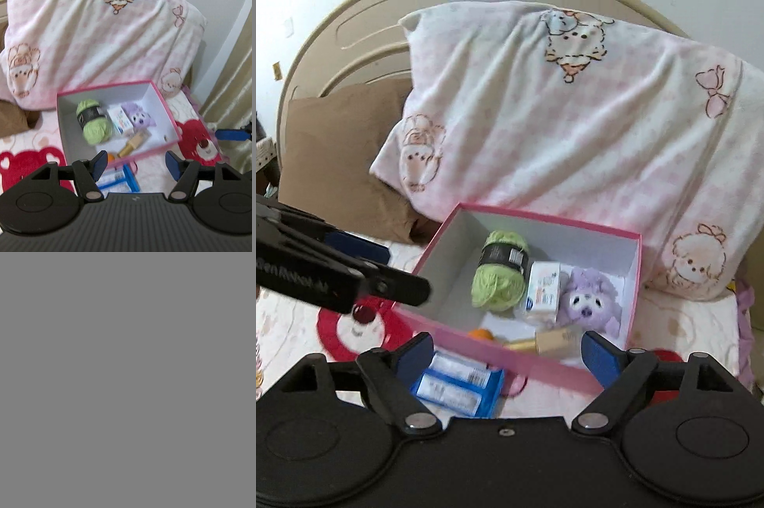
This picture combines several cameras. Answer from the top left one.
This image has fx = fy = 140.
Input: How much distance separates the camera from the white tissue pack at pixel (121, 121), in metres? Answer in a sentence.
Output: The estimated depth of the white tissue pack at pixel (121, 121) from the camera is 0.397m.
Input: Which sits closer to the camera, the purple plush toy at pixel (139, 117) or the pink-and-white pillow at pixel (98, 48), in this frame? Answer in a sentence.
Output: Weighing the purple plush toy at pixel (139, 117) against the pink-and-white pillow at pixel (98, 48) for camera distance, the nearer is the pink-and-white pillow.
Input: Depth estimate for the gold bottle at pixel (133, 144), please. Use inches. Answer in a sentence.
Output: Measured from the camera, the gold bottle at pixel (133, 144) is 15.7in away.
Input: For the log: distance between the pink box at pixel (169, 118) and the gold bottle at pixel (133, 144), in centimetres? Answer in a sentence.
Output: The Euclidean distance from the pink box at pixel (169, 118) to the gold bottle at pixel (133, 144) measures 12.2cm.
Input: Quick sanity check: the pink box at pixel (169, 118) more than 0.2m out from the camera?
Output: Yes
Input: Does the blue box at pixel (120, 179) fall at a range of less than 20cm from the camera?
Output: No
